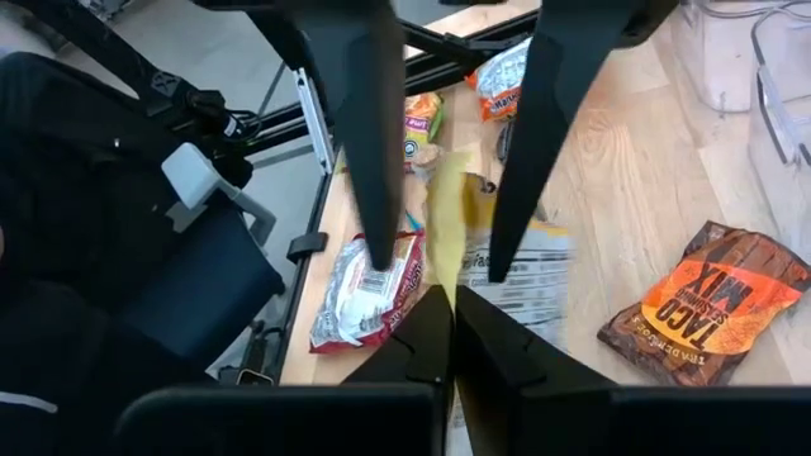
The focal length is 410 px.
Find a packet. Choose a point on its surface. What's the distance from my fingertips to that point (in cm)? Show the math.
Where the fingertips would meet: pixel (447, 300), depth ~ 10.9 cm
Packet: pixel (686, 333), depth ~ 27.4 cm
Ahead = object depth - fingertip depth = 27.4 - 10.9 = 16.5 cm
Right of the fingertips ~ 17.7 cm
Down from the fingertips ~ 5.1 cm
Straight-line distance = sqrt(ahead**2 + right**2 + down**2) = sqrt(16.5**2 + 17.7**2 + 5.1**2) = 24.7 cm
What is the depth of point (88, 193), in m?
1.031
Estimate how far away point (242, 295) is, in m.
1.040
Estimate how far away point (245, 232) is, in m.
1.175
